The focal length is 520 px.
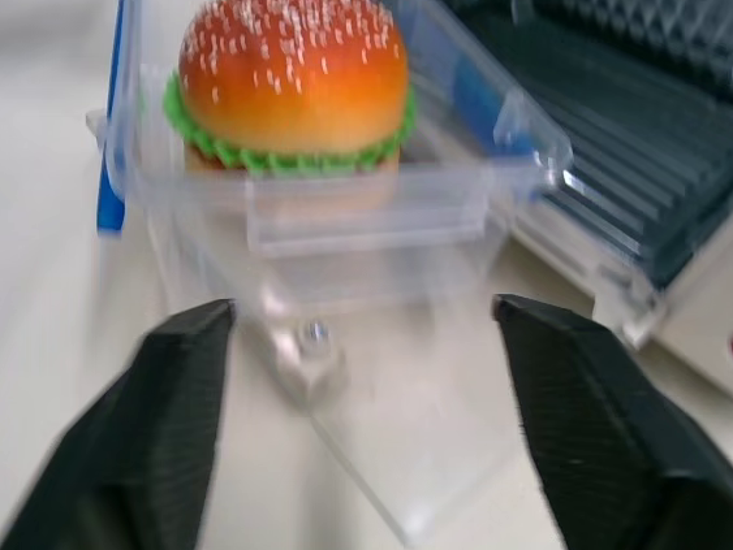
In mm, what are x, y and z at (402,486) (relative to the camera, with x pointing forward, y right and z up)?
(186, 13, -77)

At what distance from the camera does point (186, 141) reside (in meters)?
0.185

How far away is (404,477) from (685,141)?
22.5 cm

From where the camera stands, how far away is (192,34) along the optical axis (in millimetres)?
187

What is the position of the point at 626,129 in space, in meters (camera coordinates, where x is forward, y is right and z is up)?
(0.273, 0.137, 0.077)

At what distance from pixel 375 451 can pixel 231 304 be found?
4.63 inches

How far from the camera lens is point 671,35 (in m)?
0.309

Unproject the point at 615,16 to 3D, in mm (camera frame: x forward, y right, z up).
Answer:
(327, 157, 164)

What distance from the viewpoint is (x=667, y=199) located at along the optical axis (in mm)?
233

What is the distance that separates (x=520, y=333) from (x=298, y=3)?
14.6cm

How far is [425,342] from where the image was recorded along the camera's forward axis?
0.222 metres

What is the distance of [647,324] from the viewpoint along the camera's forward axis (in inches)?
8.03

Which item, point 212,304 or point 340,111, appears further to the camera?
point 340,111

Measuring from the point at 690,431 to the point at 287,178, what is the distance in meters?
0.129

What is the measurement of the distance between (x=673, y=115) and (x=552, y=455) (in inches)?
10.98

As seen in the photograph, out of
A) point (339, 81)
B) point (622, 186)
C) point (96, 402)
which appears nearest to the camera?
point (96, 402)

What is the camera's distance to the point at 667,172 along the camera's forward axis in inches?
9.78

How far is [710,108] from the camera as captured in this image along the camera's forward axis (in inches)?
11.65

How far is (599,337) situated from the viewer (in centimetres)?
7.5

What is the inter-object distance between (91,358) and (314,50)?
15.0 centimetres

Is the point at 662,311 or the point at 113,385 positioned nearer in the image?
the point at 113,385

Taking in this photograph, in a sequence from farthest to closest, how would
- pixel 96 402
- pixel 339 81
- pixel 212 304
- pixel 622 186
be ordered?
pixel 622 186
pixel 339 81
pixel 212 304
pixel 96 402

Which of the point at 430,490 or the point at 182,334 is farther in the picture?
the point at 430,490
